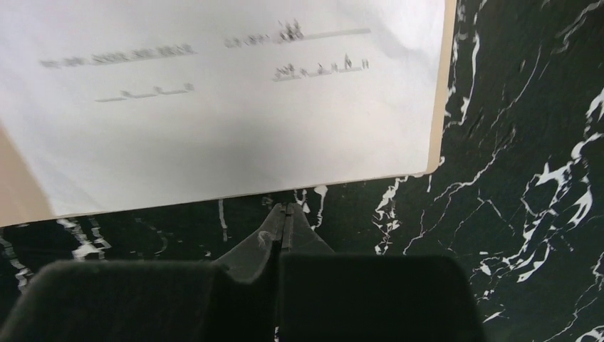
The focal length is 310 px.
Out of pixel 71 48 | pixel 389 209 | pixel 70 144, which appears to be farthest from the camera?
pixel 389 209

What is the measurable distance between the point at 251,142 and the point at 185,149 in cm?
3.4

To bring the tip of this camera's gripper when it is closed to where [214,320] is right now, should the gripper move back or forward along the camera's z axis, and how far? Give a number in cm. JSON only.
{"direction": "back", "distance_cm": 11.2}

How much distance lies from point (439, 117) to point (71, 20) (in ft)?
0.571

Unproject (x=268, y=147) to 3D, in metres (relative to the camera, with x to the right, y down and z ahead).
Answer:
(-0.017, -0.014, 0.161)

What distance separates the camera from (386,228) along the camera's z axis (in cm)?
19.3

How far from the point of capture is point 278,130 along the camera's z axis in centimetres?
15.7

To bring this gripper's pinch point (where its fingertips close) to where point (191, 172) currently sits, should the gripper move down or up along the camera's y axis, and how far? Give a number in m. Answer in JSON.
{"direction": "up", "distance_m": 0.019}

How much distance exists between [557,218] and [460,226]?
0.064 metres

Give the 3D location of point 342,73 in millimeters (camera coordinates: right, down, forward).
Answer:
(19, -48, 146)

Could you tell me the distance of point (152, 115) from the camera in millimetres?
148

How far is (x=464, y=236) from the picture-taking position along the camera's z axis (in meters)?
0.200

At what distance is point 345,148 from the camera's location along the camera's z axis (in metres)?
0.164

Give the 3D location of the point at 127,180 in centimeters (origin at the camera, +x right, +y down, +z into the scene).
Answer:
(-9.3, 0.3, 16.4)

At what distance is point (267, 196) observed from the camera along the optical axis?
17.6 cm

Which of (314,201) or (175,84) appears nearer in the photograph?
(175,84)

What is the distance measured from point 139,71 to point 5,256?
5.86 inches

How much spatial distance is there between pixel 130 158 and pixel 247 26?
0.292 ft

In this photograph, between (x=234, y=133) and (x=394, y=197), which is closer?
(x=234, y=133)

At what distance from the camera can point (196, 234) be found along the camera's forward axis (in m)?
0.185

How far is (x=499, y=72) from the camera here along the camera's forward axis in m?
0.152

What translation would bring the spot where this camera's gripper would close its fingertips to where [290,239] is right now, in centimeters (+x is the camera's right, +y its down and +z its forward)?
(0.4, 0.2, -5.4)

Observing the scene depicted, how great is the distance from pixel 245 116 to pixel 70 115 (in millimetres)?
83

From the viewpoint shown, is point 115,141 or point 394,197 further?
point 394,197

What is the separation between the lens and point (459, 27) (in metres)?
0.141

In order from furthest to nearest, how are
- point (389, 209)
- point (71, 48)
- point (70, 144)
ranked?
point (389, 209)
point (70, 144)
point (71, 48)

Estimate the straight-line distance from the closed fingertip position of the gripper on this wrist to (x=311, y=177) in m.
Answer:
0.030
